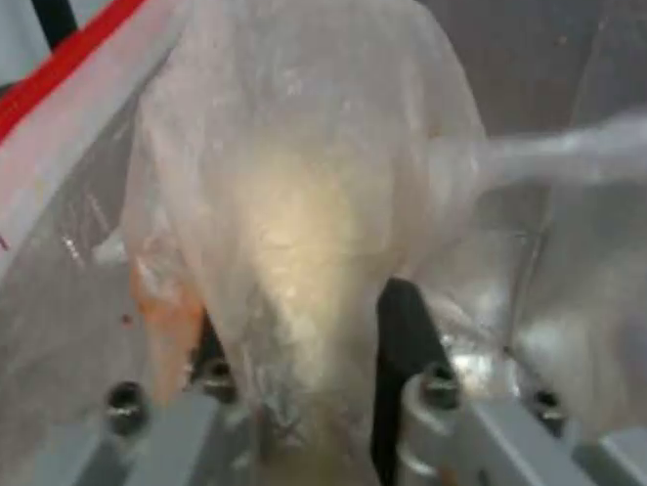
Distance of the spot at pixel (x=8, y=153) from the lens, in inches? 5.7 inches.
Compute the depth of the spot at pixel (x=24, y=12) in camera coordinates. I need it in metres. 0.765 metres.
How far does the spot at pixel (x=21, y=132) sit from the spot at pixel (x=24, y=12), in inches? 30.9 inches.
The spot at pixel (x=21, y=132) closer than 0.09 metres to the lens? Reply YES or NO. NO.
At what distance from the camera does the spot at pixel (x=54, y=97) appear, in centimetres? 15.0 centimetres.
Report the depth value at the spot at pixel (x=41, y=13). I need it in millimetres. 702 millimetres.
